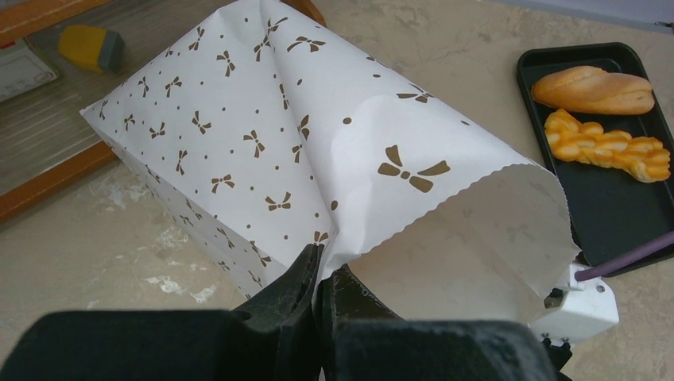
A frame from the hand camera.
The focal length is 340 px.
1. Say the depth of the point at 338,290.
9.1 centimeters.
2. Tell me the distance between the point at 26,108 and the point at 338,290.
45.2 centimeters.
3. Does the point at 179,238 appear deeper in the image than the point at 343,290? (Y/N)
Y.
